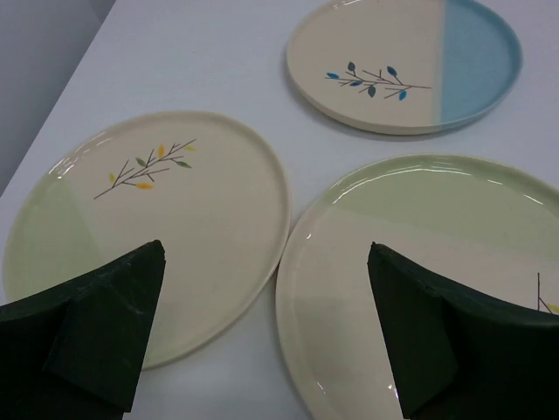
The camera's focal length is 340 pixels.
forward distance from the gripper tips along the gripper's axis to the top plate located at column 387, row 66 (mm): 237
the top plate located at column 387, row 66 side relative to gripper (left/right): right
